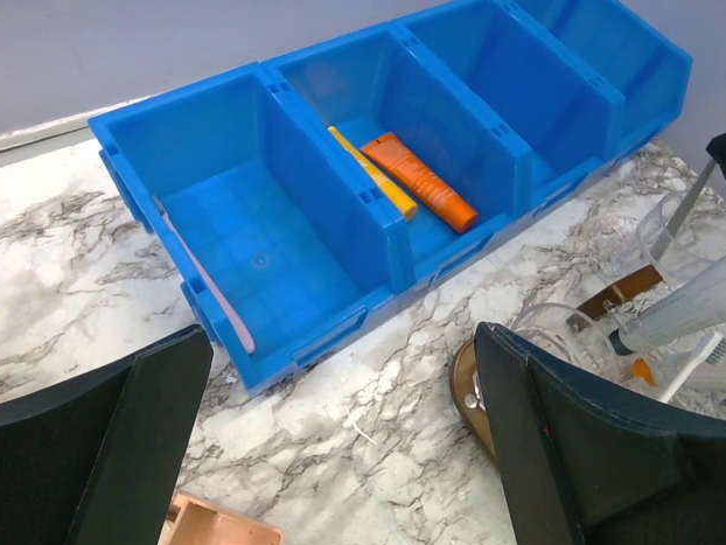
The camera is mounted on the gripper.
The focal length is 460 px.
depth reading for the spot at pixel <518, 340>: 12.3 centimeters
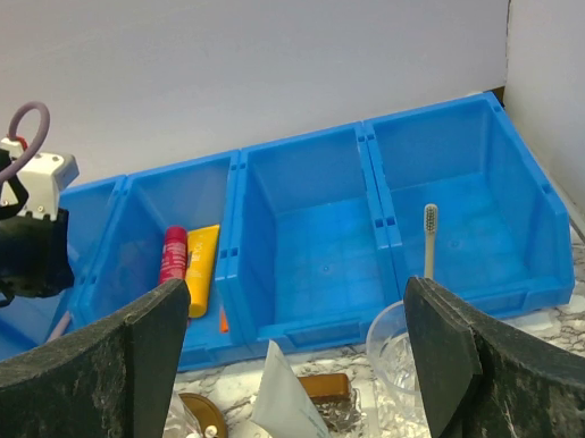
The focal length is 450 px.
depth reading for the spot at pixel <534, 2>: 55.5 centimeters
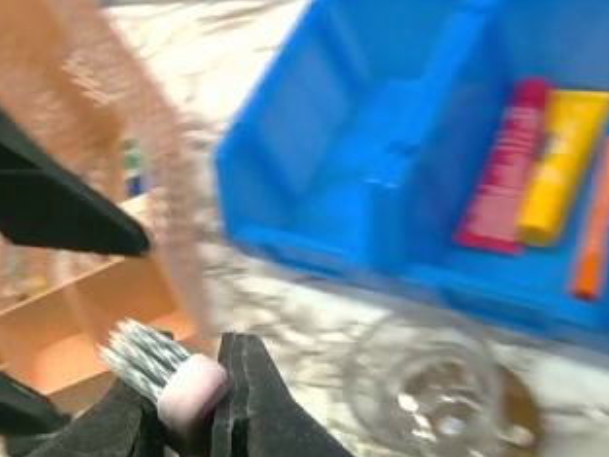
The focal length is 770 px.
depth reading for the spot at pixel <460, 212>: 58.7 centimeters
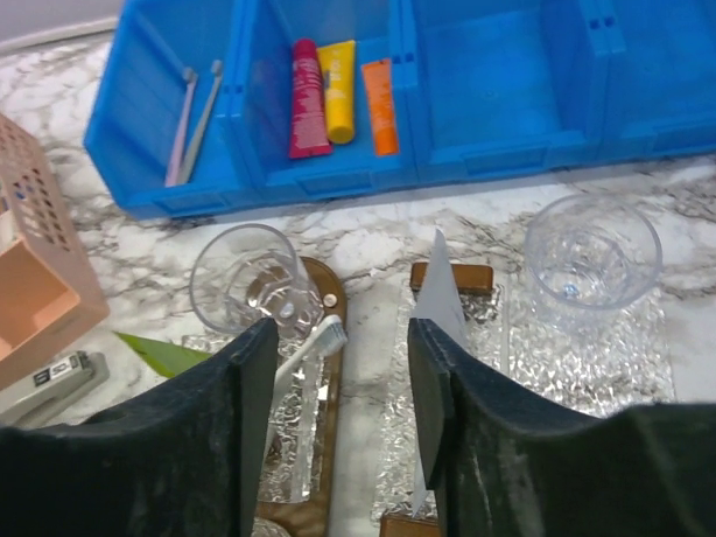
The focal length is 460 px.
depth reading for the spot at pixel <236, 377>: 9.6 centimeters
